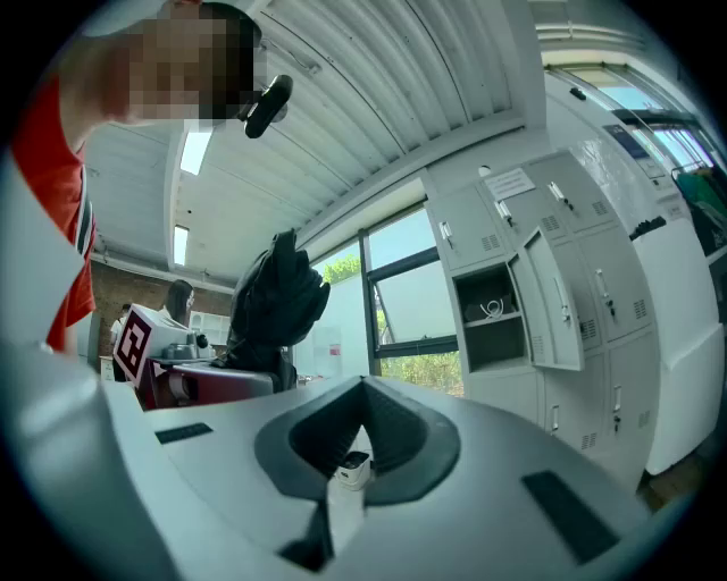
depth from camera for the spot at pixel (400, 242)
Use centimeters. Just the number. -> 191
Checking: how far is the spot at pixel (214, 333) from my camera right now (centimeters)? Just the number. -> 302
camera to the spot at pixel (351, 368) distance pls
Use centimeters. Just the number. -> 192
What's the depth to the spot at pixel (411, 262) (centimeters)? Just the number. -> 169
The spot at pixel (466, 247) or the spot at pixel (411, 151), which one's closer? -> spot at pixel (466, 247)
